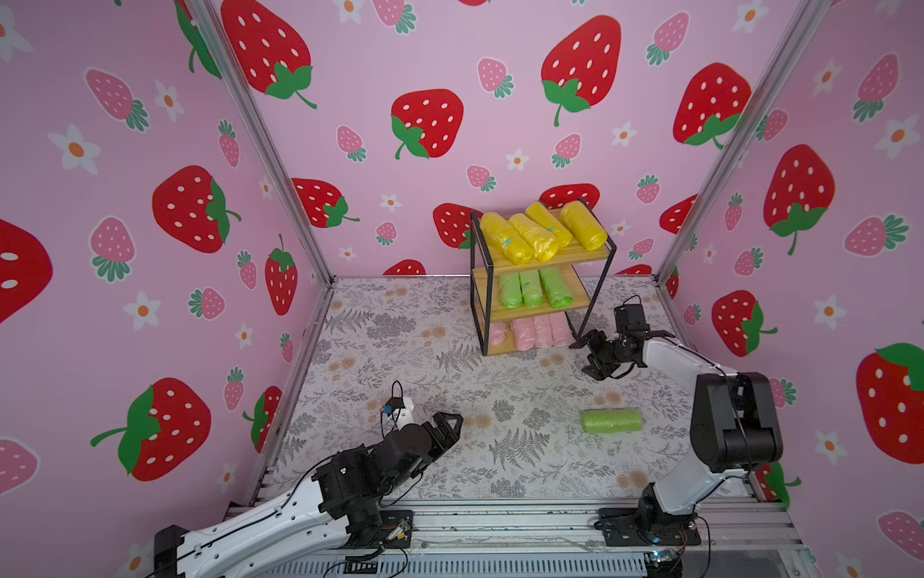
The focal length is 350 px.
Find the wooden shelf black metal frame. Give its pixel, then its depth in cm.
(537, 306), 91.4 cm
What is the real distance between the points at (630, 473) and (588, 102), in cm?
89.1
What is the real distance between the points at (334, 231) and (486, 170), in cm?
52.1
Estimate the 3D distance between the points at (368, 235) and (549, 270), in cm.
59.9
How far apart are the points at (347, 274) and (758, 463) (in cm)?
119.2
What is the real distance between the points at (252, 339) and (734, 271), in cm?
123.6
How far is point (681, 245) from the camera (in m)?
1.140
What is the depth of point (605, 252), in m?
0.803
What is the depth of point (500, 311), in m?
0.914
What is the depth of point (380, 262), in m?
1.214
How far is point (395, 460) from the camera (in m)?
0.540
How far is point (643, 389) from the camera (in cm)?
96.3
